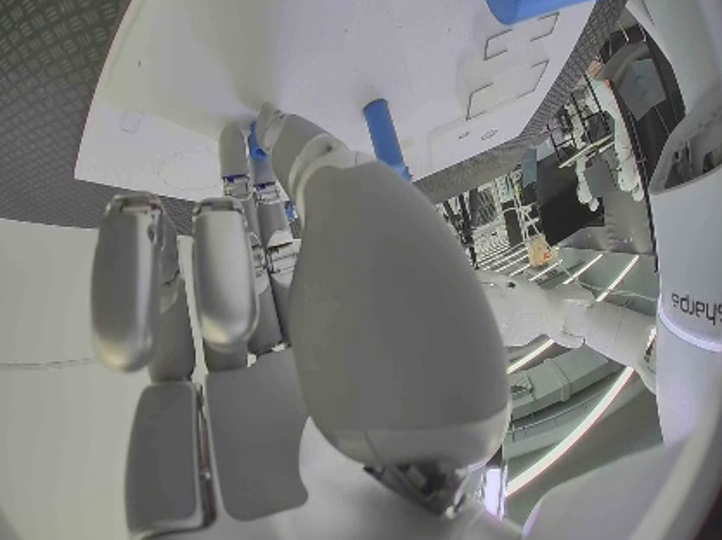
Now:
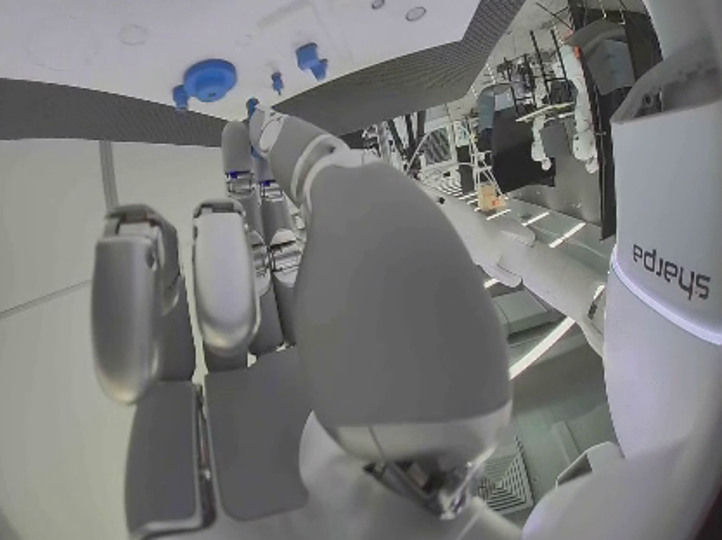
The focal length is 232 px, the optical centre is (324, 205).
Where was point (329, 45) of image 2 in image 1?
[418, 165]
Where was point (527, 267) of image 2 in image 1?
[587, 327]
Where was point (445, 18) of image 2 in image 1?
[510, 130]
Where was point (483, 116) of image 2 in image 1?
[527, 171]
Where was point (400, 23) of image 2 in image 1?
[476, 141]
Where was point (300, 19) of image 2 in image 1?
[402, 152]
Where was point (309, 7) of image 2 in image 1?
[412, 144]
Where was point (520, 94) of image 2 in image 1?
[559, 139]
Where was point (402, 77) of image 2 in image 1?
[465, 170]
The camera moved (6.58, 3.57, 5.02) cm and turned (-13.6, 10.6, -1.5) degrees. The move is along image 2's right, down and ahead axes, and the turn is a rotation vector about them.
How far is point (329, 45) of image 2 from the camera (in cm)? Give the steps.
Same point in image 1: (418, 165)
Lens distortion: too large to triangulate
Depth by eye ≈ 24.0 cm
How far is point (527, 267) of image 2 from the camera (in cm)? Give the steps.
Same point in image 1: (587, 327)
Lens distortion: too large to triangulate
Depth by eye ≈ 36.6 cm
